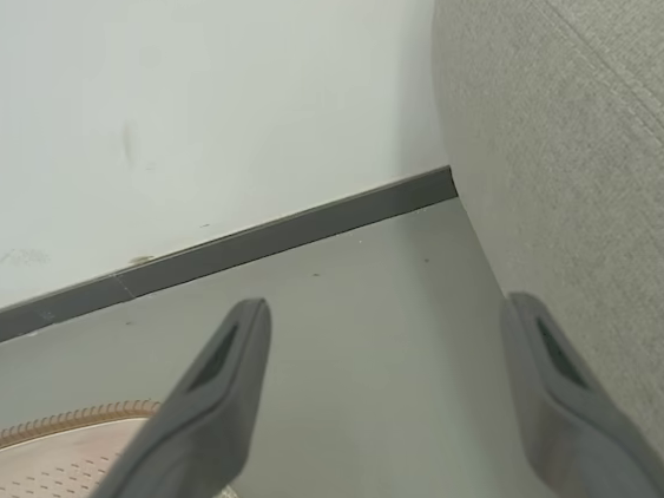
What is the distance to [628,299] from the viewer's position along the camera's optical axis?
197 millimetres

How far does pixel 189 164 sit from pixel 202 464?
50.6cm

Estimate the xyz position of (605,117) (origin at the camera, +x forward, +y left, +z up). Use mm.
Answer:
(210, -99, 47)

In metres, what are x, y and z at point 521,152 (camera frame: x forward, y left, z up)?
(0.268, -0.088, 0.044)

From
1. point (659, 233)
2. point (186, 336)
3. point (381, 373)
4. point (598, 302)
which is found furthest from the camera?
point (186, 336)

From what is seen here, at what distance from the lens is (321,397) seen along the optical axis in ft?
1.712

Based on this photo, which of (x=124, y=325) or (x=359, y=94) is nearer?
(x=359, y=94)

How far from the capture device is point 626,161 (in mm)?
198

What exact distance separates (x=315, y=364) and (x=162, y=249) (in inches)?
8.37

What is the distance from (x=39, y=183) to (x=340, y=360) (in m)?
0.323

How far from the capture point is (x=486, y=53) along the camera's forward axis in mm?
301

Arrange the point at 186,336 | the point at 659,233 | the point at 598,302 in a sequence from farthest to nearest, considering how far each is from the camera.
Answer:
the point at 186,336 → the point at 598,302 → the point at 659,233

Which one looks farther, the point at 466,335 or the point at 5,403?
the point at 5,403

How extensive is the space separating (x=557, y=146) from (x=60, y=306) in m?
0.592

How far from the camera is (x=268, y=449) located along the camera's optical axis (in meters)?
0.501

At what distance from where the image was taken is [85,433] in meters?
0.407

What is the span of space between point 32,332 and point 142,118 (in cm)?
32.4

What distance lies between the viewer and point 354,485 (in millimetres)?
459

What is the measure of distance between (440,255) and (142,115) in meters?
0.308

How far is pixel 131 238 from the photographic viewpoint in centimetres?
61.4

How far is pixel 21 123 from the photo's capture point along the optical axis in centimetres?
50.7

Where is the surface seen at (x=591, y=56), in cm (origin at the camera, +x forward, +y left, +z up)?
(22.1, -9.8, 7.3)

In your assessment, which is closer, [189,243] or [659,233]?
[659,233]
